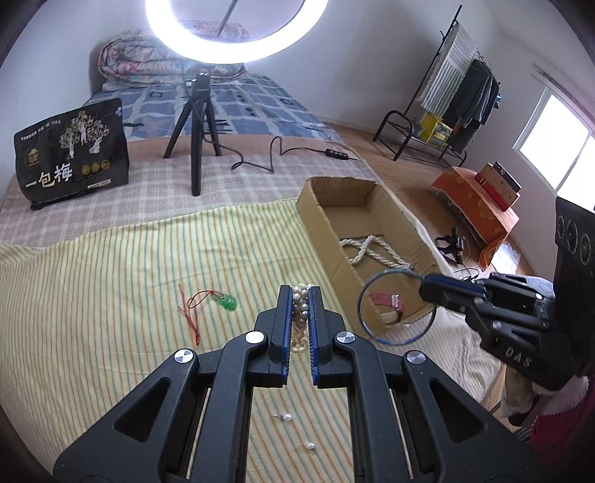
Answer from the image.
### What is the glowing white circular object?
It is a ring light.

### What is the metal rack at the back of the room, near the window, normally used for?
Hanging clothes

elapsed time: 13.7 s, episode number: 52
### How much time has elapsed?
13.7 s

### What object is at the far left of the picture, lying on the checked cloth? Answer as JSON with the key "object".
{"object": "black bag"}

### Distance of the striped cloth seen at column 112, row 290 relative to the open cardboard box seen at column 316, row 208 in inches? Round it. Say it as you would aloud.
Twelve inches

